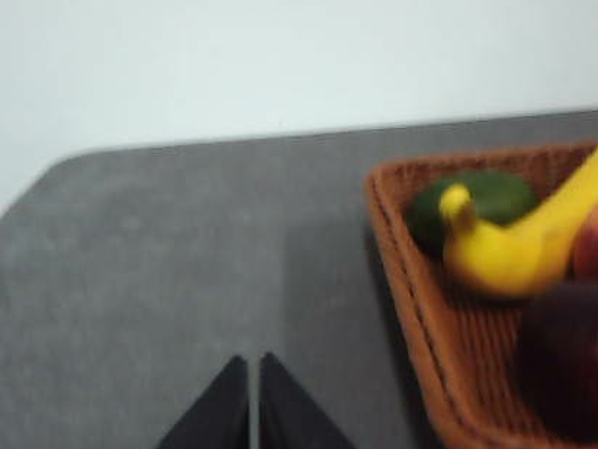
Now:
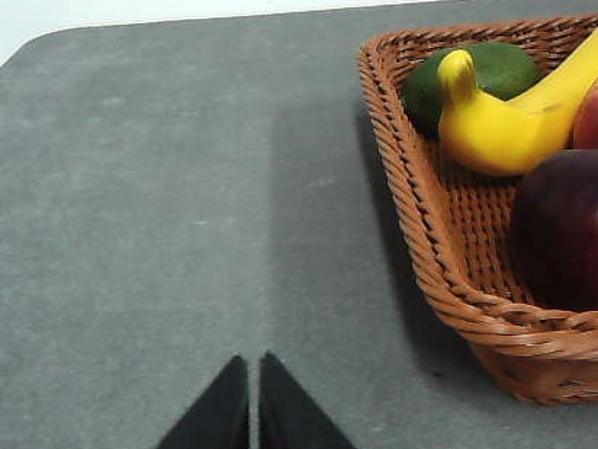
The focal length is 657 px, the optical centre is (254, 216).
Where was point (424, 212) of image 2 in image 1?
[432, 344]
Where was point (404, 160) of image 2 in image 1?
[410, 290]
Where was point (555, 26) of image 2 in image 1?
[551, 155]
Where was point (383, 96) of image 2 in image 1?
[389, 227]
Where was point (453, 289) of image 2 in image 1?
[462, 427]
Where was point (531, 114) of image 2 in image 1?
[531, 241]
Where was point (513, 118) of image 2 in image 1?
[513, 246]
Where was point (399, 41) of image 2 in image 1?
[403, 170]
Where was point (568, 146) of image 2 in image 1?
[569, 270]
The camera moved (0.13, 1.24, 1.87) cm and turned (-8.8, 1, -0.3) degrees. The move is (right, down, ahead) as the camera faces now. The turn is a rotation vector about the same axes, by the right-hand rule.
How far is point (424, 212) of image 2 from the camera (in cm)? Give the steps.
In image 1: (432, 344)
Lens distortion: small
With the camera's turn undone = (432, 344) rotated by (8.8, -1, 0.3) degrees = (416, 242)
Parallax in y = 242 − 212 = 30 px
Pixels from centre = 242 − 216 = 26 px
Depth = (focal length × move down − pixels from centre × move ahead) / parallax = (657 × 1.24 − 26 × 1.87) / 30 = (814.68 − 48.62) / 30 = 766.06 / 30 = 25.5 cm
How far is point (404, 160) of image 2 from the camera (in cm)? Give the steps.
In image 1: (410, 290)
Lens distortion: small
With the camera's turn undone = (410, 290) rotated by (8.8, -1, 0.3) degrees = (397, 189)
Parallax in y = 189 − 160 = 29 px
Pixels from centre = 189 − 216 = -27 px
Depth = (focal length × move down − pixels from centre × move ahead) / parallax = (657 × 1.24 − (-27) × 1.87) / 29 = (814.68 − (-50.49)) / 29 = 865.17 / 29 = 29.8 cm
